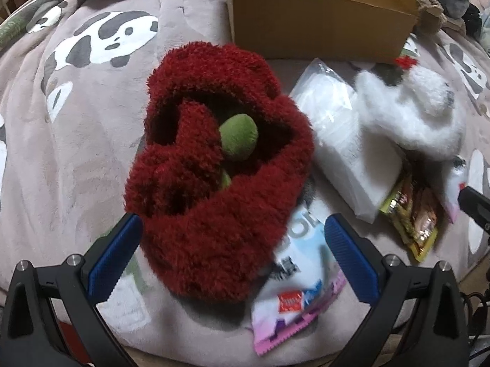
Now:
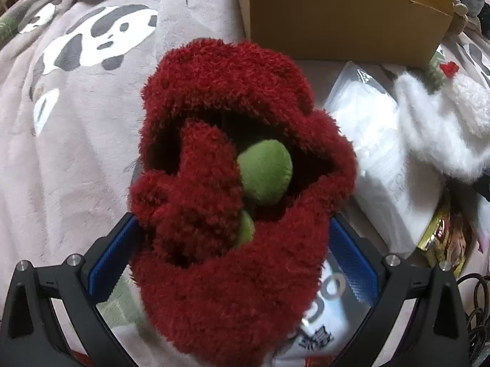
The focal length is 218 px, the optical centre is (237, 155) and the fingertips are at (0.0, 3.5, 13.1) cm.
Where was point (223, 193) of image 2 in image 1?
[210, 148]
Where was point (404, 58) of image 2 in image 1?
[374, 56]
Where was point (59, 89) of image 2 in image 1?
[72, 82]
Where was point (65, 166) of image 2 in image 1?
[78, 143]
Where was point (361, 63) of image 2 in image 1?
[330, 60]
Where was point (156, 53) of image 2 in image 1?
[157, 54]
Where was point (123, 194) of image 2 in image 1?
[128, 165]
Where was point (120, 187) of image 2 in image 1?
[126, 159]
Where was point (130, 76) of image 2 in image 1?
[135, 72]
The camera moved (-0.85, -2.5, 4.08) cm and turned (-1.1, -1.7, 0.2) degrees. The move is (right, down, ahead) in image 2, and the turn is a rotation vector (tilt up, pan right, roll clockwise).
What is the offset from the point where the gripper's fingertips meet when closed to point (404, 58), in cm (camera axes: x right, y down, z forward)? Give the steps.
In image 1: (374, 56)
Lens distortion: too large to triangulate
Depth: about 19.0 cm
Right of the camera: about 20.8 cm
Down from the camera: about -12.1 cm
Offset = (right, down, depth) - fingertips = (20.8, -12.1, 19.0) - (0.0, 3.5, 13.1) = (20.8, -15.6, 5.9) cm
Between the fingers? no
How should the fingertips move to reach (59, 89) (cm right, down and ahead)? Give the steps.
In image 1: (72, 82)
Lens distortion: too large to triangulate
Depth: about 18.7 cm
Right of the camera: about -21.5 cm
Down from the camera: about -8.0 cm
Offset = (right, down, depth) - fingertips = (-21.5, -8.0, 18.7) - (0.0, 3.5, 13.1) = (-21.5, -11.5, 5.6) cm
Between the fingers? no
